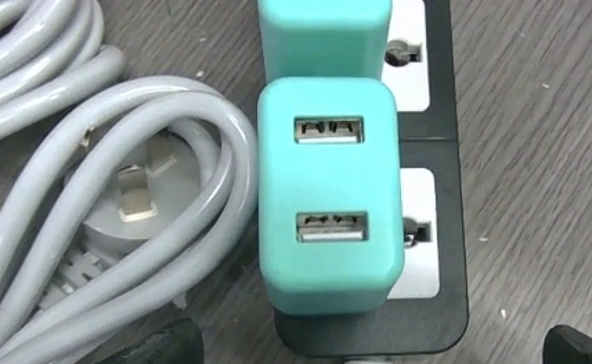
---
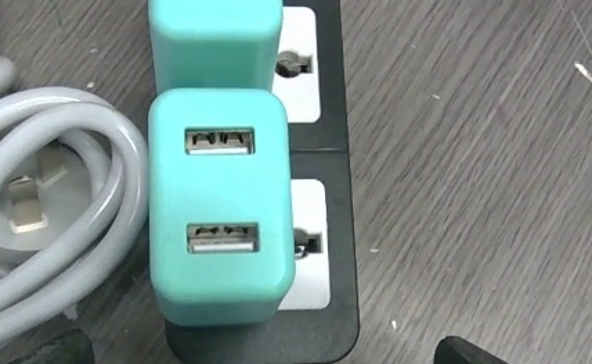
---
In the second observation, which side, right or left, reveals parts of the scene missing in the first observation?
right
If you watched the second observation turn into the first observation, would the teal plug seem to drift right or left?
right
